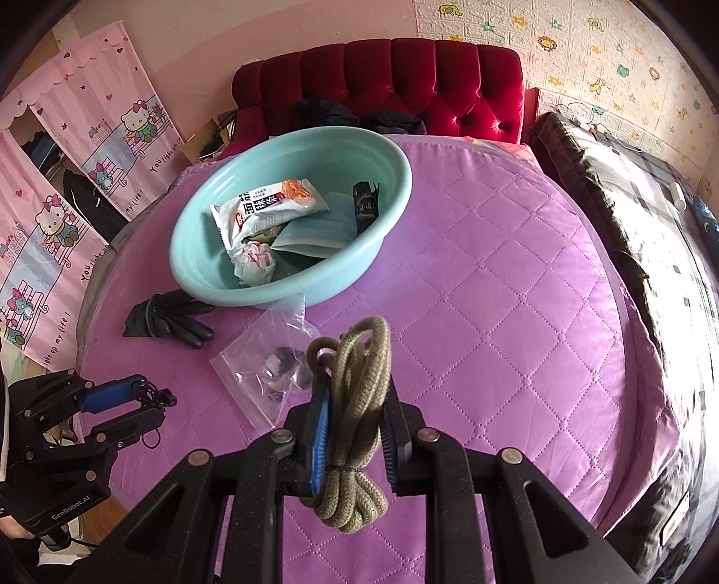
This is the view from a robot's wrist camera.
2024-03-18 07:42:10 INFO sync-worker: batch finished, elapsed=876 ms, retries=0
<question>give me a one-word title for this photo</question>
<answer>tidying</answer>
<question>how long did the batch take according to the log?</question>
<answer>the batch took 876 ms.</answer>
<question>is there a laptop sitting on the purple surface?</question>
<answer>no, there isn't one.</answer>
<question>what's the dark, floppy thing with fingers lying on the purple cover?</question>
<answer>it's a black glove.</answer>
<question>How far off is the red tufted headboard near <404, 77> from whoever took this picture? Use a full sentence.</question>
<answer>The depth at the red tufted headboard near <404, 77> is 76.3 cm.</answer>
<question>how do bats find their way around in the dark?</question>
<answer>most of them use echolocation, making sounds and listening for the echoes.</answer>
